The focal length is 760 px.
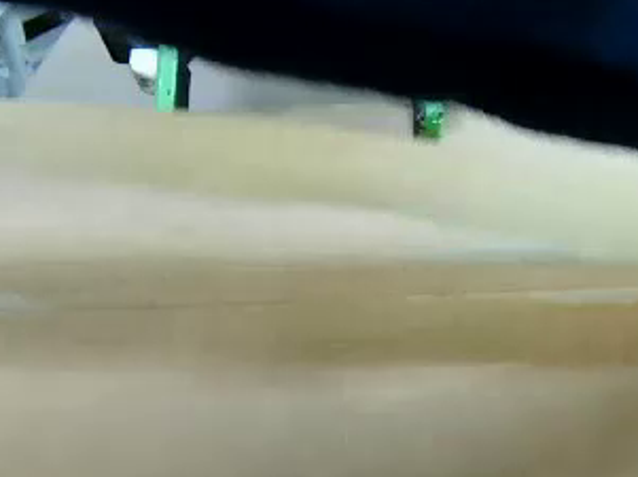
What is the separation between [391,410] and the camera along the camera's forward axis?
178 mm

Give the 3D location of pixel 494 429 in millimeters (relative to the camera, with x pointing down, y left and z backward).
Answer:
(45, -42, -173)

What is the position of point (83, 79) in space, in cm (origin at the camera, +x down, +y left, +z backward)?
(-12.9, 18.6, -58.3)

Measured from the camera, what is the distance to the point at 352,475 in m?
0.16

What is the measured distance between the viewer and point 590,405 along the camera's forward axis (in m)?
0.18

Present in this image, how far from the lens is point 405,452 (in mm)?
167

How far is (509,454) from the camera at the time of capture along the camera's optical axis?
0.17 metres

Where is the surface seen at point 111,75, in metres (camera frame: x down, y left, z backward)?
(-0.131, 0.163, -0.583)

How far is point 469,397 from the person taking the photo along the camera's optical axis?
185 millimetres

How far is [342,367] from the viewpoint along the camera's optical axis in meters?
0.20

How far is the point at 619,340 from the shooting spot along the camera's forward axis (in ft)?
0.65

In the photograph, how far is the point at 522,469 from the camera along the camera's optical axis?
0.535 feet
